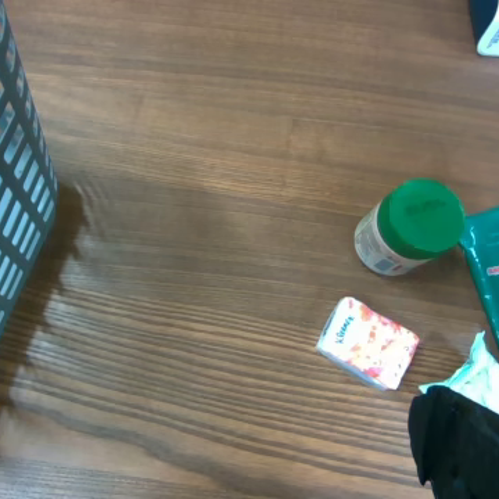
Question: In the real world, how long is the jar? No need to be exact. Spell it out.
Answer: ten centimetres

Question: How much jaw opening does the jar require? No need to be exact. Spell it out.
Answer: six centimetres

Question: How far away does the jar sit from the point where this was shot? No need to be exact. Spell it out.
Answer: thirty-seven centimetres

